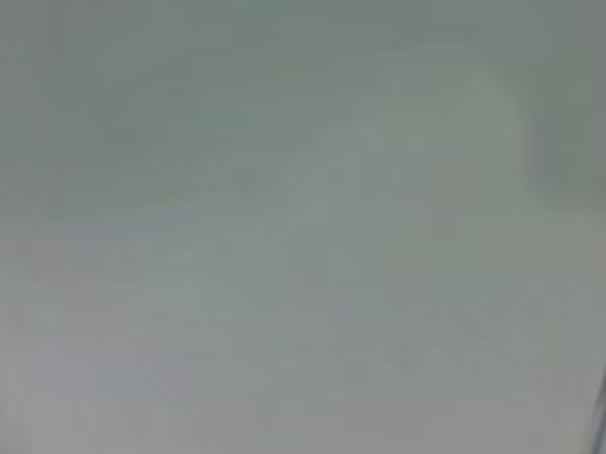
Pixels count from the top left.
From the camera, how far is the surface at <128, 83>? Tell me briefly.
The surface at <128, 83> appears at a camera distance of 11.5 inches.
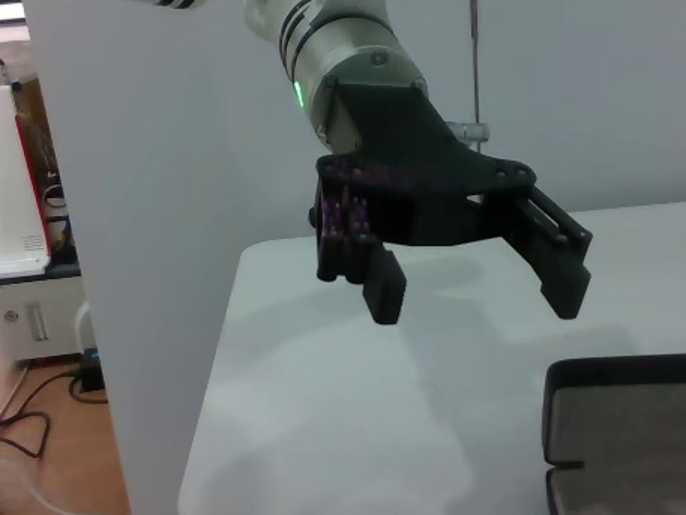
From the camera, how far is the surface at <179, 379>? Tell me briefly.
The surface at <179, 379> appears at a camera distance of 36.5 inches.
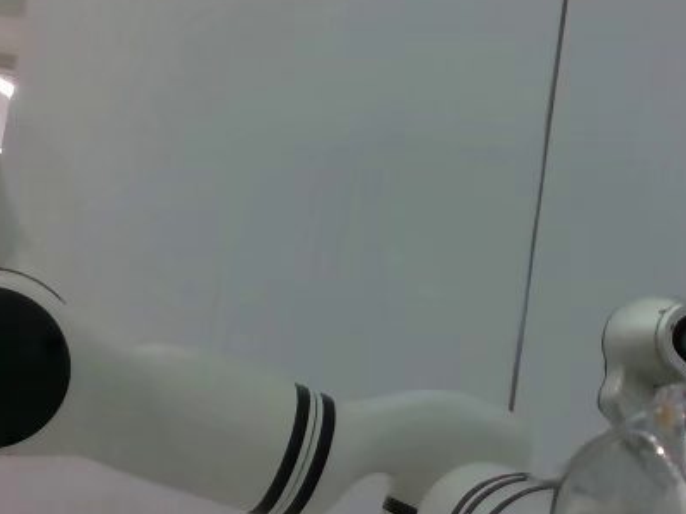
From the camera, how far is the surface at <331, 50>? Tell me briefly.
The surface at <331, 50> appears at a camera distance of 33.1 inches.
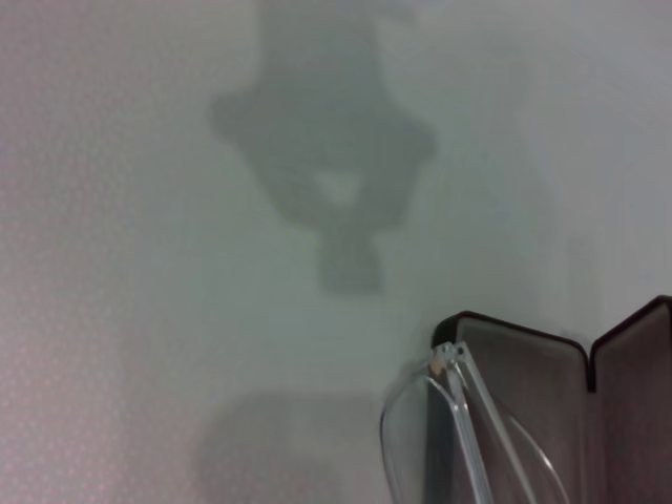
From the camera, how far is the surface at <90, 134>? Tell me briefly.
The surface at <90, 134> appears at a camera distance of 8.6 inches.
